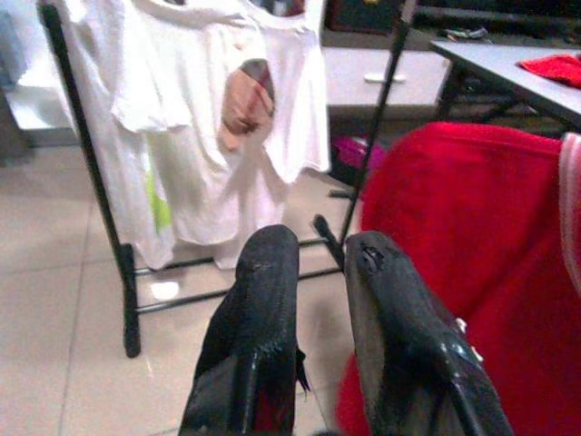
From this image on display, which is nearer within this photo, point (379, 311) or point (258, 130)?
point (379, 311)

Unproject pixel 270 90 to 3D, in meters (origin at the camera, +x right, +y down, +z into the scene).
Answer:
(-0.041, -0.216, 0.628)

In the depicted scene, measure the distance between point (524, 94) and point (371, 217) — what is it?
1.582ft

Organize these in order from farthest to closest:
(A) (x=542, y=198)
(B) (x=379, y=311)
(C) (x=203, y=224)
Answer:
1. (C) (x=203, y=224)
2. (A) (x=542, y=198)
3. (B) (x=379, y=311)

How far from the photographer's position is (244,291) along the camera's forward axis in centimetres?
7.0

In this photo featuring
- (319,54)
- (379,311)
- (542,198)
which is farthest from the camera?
(319,54)

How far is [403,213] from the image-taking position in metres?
0.348

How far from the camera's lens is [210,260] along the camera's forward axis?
1126 mm

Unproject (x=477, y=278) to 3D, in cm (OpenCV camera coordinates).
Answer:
(15.5, 5.1, 31.3)

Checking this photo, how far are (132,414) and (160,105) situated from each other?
2.103 feet

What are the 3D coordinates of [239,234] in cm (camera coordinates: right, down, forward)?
(-14.2, 4.3, 95.6)

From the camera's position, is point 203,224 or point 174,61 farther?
point 203,224

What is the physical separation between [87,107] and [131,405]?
2.024 ft

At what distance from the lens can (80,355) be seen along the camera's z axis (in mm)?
861

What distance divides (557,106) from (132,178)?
2.512ft

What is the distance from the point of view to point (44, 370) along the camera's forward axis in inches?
32.87

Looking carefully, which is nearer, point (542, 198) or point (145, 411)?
point (542, 198)

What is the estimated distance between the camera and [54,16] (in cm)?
55.6

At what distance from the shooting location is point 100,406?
2.591 feet

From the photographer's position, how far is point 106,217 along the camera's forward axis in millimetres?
800

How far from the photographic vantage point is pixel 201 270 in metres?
1.100

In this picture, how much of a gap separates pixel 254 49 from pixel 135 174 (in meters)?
0.326

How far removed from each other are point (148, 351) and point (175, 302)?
0.144m
